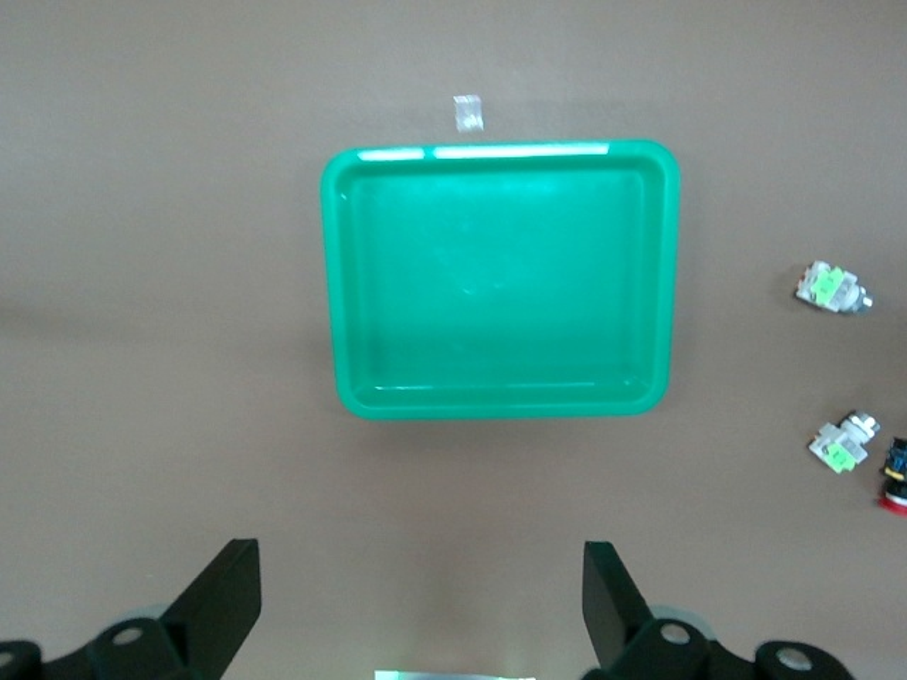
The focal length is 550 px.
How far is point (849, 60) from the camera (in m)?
0.498
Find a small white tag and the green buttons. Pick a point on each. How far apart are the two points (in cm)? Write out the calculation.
Small white tag: at (466, 112), depth ≈ 51.8 cm
Green buttons: at (832, 288), depth ≈ 53.9 cm
Difference in the image plane ≈ 39.8 cm
Depth difference = 53.9 − 51.8 = 2.1 cm
Total distance = √(difference in the image plane² + depth difference²) = √(39.8² + 2.1²) = 39.9 cm
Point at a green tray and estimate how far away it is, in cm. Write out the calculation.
Location: (496, 276)
Edge pixels: (327, 286), (675, 276)
Size in the image = √((675 − 327)² + (286 − 276)²) = 348 px
Real size ≈ 33.7 cm
Distance from the camera = focal length × real size ÷ size in the image = 550 × 33.7 ÷ 348 = 53.3 cm
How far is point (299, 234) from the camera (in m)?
0.552
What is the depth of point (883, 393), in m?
0.579
